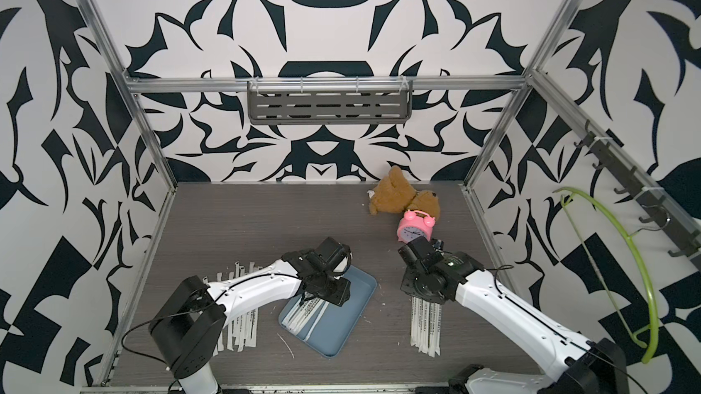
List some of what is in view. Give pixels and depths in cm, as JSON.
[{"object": "brown teddy bear", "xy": [394, 194], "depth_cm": 107.6}]
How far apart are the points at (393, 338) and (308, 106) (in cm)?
71.5
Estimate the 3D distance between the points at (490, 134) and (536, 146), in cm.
20.3
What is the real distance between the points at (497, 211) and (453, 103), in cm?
42.6
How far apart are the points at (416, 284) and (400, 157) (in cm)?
61.9
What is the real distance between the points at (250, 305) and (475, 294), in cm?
37.8
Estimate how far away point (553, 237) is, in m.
0.871
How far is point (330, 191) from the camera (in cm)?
122.8
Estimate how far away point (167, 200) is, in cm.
124.3
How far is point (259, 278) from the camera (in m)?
0.553
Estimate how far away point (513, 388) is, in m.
0.541
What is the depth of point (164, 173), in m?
1.188
